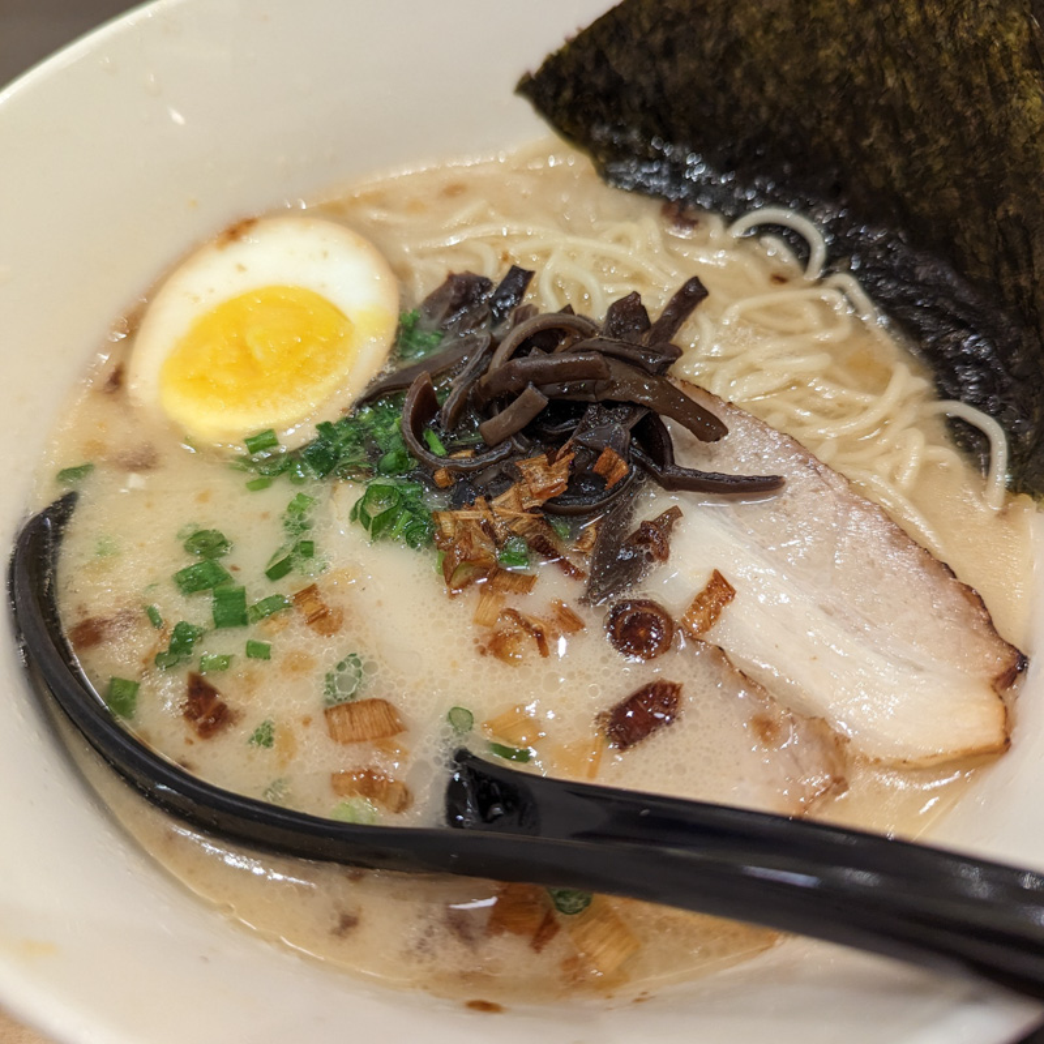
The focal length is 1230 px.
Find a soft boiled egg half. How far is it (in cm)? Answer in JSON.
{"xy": [266, 330], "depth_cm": 22.5}
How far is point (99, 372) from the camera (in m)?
0.23
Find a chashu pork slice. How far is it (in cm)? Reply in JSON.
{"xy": [841, 604], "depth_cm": 19.8}
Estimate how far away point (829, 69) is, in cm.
22.7
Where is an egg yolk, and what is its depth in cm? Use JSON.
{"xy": [260, 359], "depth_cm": 22.3}
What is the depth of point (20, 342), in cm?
21.5
